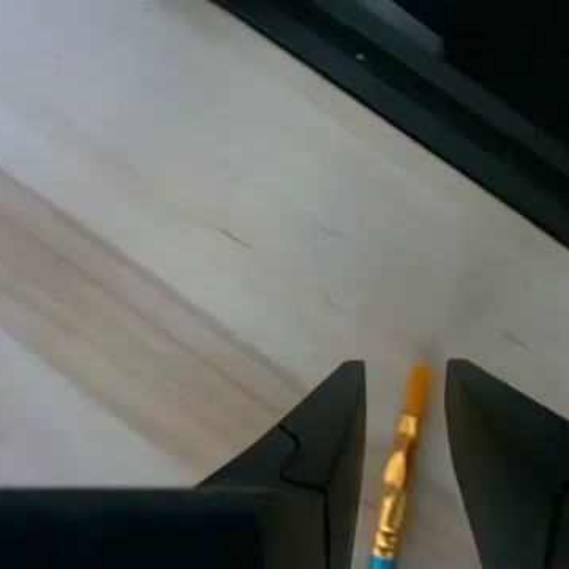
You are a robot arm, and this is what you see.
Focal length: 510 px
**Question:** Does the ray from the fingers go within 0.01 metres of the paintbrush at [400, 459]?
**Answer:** no

